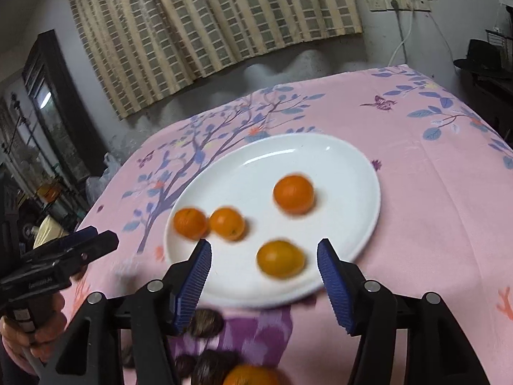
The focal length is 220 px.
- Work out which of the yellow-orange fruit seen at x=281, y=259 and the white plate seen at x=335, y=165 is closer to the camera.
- The closer one is the yellow-orange fruit.
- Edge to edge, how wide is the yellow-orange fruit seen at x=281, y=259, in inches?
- Maybe 1.6 inches.
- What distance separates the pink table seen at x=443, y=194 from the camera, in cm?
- About 17.8 centimeters.
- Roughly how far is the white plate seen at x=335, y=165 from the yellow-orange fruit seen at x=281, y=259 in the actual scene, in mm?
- Around 149 millimeters, point to point.
